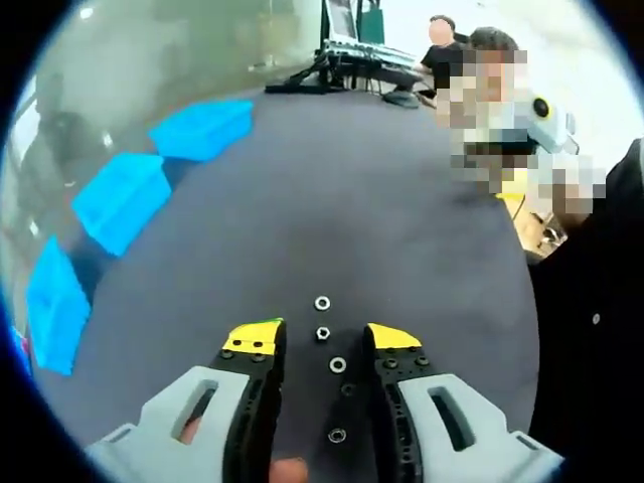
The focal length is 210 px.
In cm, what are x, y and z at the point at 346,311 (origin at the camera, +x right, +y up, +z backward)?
(1.2, -5.2, -13.5)

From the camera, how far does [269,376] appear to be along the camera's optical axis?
0.06 m

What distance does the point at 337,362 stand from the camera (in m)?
0.11

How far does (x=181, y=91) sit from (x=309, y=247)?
1.802 ft

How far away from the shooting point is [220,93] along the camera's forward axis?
487mm

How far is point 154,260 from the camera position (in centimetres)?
15.0

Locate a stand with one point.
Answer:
[348,34]

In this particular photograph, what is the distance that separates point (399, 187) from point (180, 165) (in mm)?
303

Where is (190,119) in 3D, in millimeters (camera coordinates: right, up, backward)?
(-259, 213, -297)

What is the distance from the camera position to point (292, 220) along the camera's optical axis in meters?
0.18

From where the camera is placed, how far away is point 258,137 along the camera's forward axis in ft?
0.97

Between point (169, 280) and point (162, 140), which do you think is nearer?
point (169, 280)

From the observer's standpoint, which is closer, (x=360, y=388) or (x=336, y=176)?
(x=360, y=388)

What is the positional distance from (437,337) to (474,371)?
44 mm

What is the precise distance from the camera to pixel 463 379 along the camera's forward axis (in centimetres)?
9.8

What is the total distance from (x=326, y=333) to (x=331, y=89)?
1.892 feet

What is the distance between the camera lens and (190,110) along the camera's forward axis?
0.30 metres

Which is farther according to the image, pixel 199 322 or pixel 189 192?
pixel 189 192
